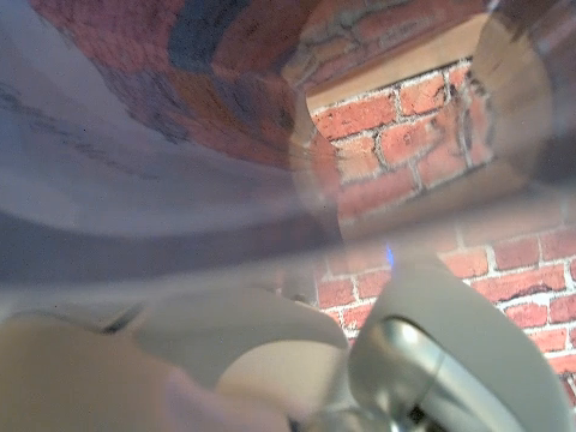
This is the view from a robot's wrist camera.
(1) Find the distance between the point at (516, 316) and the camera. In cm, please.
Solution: 58.1 centimetres.
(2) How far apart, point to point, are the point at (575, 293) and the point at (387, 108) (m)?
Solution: 0.537 metres.
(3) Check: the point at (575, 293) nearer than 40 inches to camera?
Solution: Yes.
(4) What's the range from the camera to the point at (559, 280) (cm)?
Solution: 56.1 centimetres.
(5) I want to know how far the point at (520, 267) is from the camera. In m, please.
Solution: 0.564 metres.
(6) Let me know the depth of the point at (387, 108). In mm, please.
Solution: 546 millimetres.
